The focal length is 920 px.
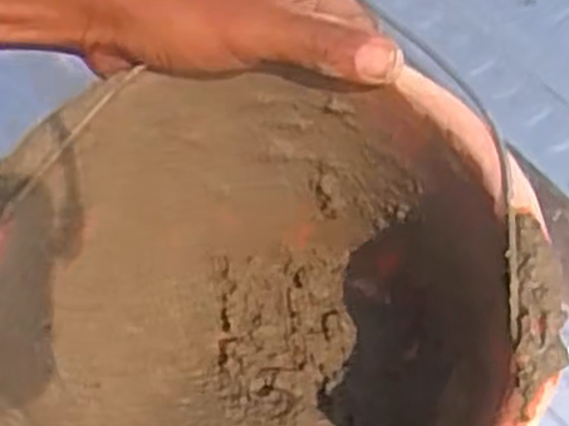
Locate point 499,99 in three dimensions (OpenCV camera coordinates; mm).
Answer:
(139, -73, 600)

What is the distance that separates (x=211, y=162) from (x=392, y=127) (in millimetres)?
99

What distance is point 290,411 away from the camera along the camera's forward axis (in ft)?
1.47

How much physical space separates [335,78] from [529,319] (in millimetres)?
138

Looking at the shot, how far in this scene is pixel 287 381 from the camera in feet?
1.59

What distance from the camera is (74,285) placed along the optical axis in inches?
17.73

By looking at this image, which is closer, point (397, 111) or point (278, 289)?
point (397, 111)

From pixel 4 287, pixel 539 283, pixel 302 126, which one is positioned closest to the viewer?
pixel 539 283

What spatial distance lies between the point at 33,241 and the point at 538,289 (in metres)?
0.22

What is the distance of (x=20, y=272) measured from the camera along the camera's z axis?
41.5cm

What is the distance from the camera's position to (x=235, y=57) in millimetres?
407

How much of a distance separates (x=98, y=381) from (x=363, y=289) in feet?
0.52

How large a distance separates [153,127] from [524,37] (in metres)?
0.29

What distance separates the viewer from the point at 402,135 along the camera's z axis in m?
0.43

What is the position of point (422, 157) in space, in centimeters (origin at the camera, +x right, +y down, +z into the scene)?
(6.3, -2.5, 42.1)

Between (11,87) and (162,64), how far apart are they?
30.1 centimetres

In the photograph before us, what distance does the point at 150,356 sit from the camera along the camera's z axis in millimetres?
491

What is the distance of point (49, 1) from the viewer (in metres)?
0.41

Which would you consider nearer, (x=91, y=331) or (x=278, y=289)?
(x=91, y=331)

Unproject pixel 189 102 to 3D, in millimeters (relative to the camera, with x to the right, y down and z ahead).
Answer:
(-44, -51, 445)

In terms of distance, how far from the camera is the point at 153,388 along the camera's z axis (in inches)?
18.95

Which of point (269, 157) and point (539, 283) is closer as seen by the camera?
point (539, 283)

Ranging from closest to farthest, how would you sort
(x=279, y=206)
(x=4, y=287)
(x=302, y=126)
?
1. (x=4, y=287)
2. (x=302, y=126)
3. (x=279, y=206)
